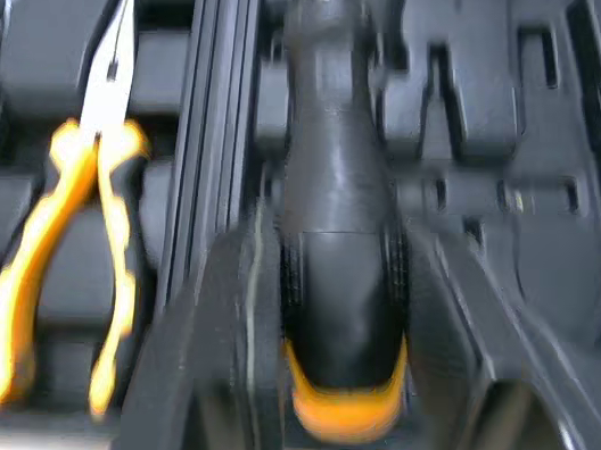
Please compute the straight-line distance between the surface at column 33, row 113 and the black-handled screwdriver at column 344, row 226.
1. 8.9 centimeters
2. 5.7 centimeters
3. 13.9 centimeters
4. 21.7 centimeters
3.
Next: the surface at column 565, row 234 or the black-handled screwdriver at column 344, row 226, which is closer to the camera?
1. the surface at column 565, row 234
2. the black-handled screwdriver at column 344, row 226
2.
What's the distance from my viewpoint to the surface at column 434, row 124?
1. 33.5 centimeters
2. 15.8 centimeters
2.
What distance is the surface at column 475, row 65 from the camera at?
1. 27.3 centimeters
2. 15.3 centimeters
2.
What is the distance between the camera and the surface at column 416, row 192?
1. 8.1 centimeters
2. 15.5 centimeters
2.
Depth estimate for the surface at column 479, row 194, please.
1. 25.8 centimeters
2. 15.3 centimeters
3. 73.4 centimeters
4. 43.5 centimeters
2.
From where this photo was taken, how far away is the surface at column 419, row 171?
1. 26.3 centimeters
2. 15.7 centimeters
2.
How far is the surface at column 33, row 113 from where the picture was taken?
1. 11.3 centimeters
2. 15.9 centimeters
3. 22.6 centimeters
2.
